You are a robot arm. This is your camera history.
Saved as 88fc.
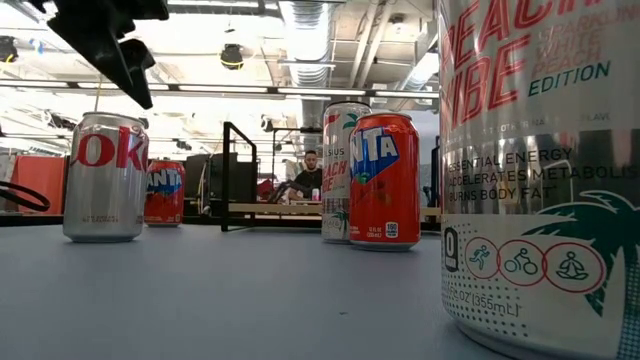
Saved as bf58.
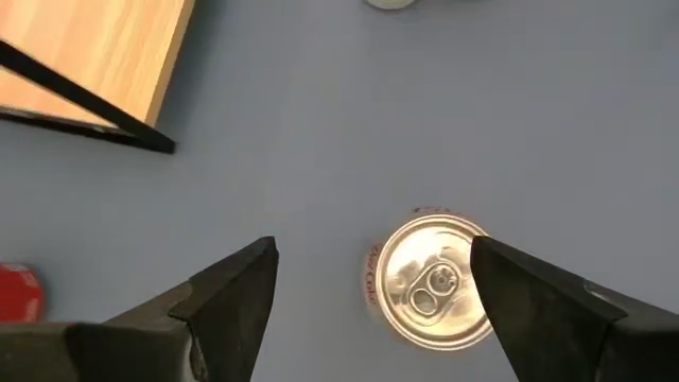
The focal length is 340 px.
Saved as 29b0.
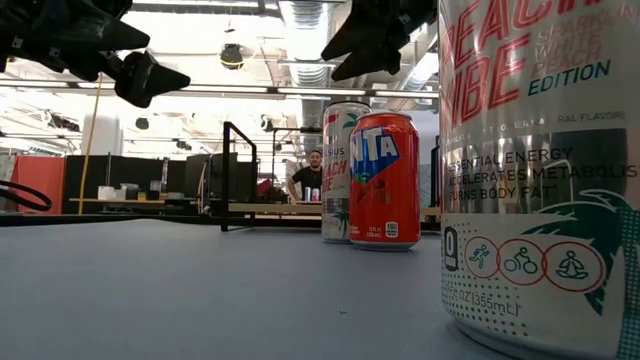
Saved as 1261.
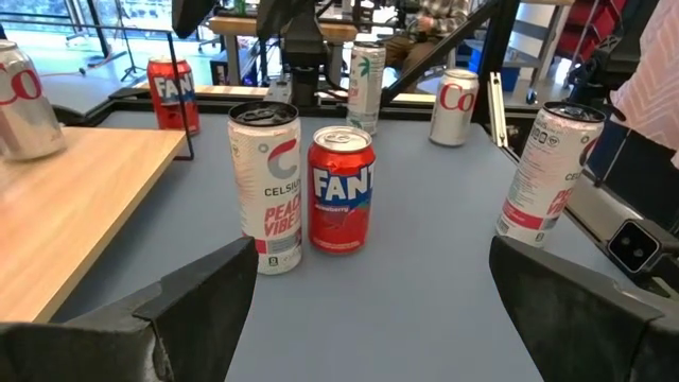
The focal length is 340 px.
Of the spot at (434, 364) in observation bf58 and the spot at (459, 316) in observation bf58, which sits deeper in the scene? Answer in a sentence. Depth comparison of the spot at (434, 364) in observation bf58 and the spot at (459, 316) in observation bf58: the farther is the spot at (434, 364) in observation bf58.
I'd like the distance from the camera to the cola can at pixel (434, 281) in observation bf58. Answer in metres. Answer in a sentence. The cola can at pixel (434, 281) in observation bf58 is at a depth of 0.141 metres.
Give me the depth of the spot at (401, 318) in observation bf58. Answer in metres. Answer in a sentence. Along the camera's viewing axis, the spot at (401, 318) in observation bf58 is 0.140 metres out.
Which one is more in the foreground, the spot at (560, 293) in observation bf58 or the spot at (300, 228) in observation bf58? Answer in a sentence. In the comparison between the spot at (560, 293) in observation bf58 and the spot at (300, 228) in observation bf58, the closer to the camera is the spot at (560, 293) in observation bf58.
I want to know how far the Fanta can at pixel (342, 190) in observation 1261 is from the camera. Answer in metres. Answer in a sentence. From the lens, the Fanta can at pixel (342, 190) in observation 1261 is about 0.333 metres away.
